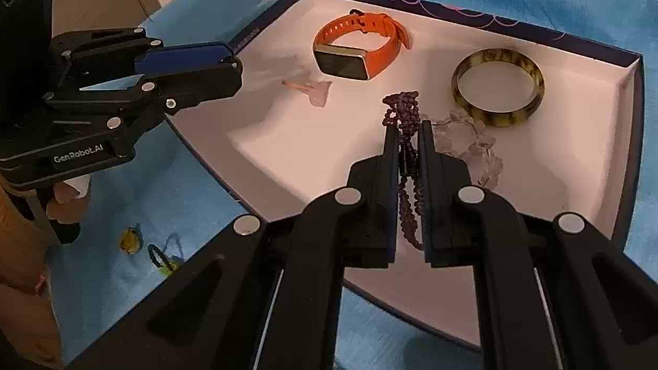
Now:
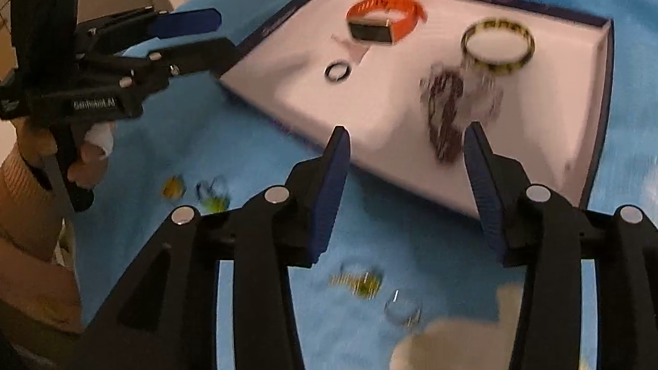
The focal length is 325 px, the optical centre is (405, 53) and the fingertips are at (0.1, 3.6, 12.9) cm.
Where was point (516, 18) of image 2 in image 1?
[522, 48]
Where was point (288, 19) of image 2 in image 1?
[247, 44]
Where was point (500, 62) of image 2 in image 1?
[501, 109]
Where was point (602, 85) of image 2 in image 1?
[626, 143]
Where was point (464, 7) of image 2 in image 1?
[458, 31]
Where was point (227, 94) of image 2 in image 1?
[180, 137]
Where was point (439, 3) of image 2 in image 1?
[427, 26]
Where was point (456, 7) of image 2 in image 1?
[447, 30]
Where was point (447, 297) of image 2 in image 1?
out of view
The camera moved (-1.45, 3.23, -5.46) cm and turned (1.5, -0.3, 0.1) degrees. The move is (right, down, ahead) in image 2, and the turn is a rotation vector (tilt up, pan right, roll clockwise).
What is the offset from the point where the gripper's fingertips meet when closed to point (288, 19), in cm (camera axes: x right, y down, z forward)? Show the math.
Same point in image 1: (247, 44)
Lens distortion: too large to triangulate
Estimated depth ≈ 31.9 cm
Right of the camera ≈ -12.2 cm
Down from the camera ≈ -3.5 cm
Offset = (right, down, depth) − fingertips = (-12.2, -3.5, 31.9) − (0.1, 3.6, 12.9) = (-12.3, -7.1, 19.0) cm
If I closed now, would that point be between the fingertips? no
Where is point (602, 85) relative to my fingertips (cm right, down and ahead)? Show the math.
Same point in image 1: (626, 143)
Lens distortion: too large to triangulate
Estimated depth ≈ 19.6 cm
Right of the camera ≈ 13.7 cm
Down from the camera ≈ 2.2 cm
Offset = (right, down, depth) − fingertips = (13.7, 2.2, 19.6) − (0.1, 3.6, 12.9) = (13.6, -1.4, 6.7) cm
If I closed now, would that point be between the fingertips? no
